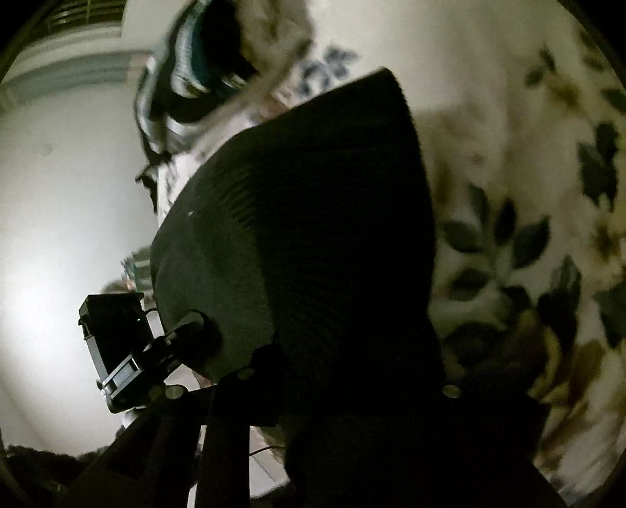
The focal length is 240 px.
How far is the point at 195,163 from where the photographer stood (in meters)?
0.427

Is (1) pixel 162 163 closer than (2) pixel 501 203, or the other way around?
(2) pixel 501 203

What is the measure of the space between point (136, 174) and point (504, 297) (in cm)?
250.1

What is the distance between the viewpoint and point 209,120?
26.0 centimetres

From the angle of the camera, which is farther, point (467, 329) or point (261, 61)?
point (261, 61)

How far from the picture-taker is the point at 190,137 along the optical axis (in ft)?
0.949

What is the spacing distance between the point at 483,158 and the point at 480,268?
62 mm

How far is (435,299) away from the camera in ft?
0.451

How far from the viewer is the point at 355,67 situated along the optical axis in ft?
0.482

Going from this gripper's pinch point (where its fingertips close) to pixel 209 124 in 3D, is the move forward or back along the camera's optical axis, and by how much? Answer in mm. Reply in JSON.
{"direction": "forward", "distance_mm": 142}

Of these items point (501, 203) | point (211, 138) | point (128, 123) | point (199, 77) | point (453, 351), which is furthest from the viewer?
point (128, 123)

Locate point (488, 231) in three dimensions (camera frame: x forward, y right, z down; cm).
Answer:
(10.5, 9.6, -1.8)

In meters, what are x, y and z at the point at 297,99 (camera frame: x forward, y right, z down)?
(0.197, -0.015, -0.164)

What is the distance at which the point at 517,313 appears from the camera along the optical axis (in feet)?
0.320

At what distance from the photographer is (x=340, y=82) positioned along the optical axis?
0.159 metres

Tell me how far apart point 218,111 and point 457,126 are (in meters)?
0.275

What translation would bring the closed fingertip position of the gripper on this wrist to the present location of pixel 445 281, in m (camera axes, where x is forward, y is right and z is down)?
(0.001, 0.079, -0.027)

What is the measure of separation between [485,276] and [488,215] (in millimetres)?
34

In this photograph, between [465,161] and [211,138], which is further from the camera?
[211,138]

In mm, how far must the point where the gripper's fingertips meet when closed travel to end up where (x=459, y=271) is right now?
91

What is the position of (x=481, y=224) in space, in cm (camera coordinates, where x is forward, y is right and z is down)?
(10.8, 9.3, -2.2)

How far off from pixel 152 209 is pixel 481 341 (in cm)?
244.1

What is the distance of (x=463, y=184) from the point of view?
0.110 meters

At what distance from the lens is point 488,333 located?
111mm

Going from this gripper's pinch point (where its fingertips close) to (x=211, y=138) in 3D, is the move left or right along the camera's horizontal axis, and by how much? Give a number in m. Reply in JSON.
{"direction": "left", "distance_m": 0.174}

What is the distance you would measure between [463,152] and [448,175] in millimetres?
17

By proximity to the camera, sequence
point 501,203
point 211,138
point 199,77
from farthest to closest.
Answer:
point 211,138 → point 199,77 → point 501,203
